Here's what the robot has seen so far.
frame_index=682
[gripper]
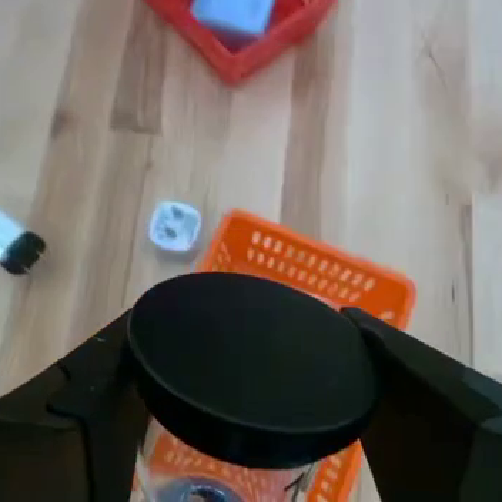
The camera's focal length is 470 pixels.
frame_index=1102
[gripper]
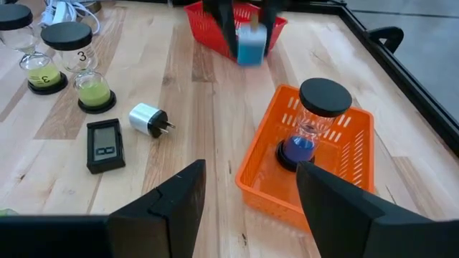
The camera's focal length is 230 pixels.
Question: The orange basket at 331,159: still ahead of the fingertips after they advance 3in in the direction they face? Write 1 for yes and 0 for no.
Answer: 1

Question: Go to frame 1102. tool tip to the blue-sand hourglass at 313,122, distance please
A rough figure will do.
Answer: Something like 5in.

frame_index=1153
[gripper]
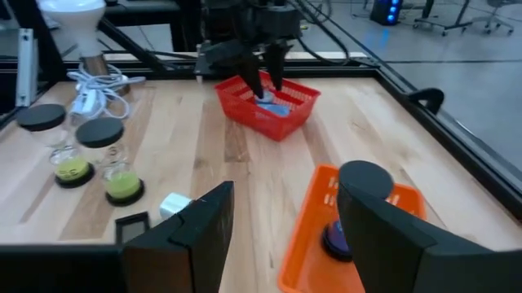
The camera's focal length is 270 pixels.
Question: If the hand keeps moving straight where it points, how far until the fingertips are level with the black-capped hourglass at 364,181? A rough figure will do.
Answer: 4in.

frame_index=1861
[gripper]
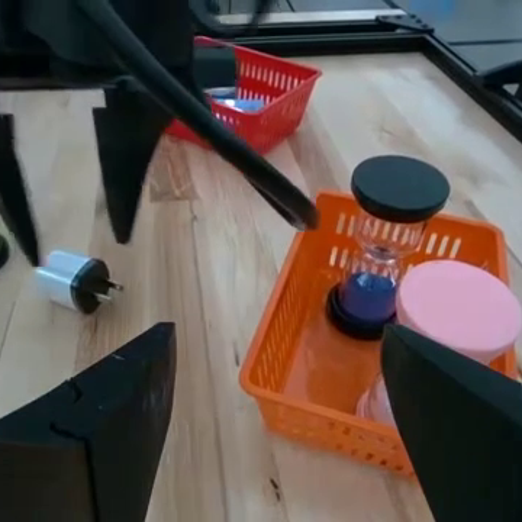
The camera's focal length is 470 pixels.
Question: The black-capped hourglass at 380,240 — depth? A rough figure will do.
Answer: The depth is 9in.

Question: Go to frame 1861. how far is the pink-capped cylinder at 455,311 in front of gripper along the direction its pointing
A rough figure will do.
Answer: Approximately 2in.

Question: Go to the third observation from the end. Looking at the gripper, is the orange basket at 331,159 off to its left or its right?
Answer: Confirmed: right.

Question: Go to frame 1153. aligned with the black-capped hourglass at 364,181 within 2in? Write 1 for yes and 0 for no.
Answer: 0

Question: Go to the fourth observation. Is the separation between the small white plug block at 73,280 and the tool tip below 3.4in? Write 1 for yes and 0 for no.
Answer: 0

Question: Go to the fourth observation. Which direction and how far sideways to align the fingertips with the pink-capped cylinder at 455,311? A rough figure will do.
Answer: Probably 3in to the right.

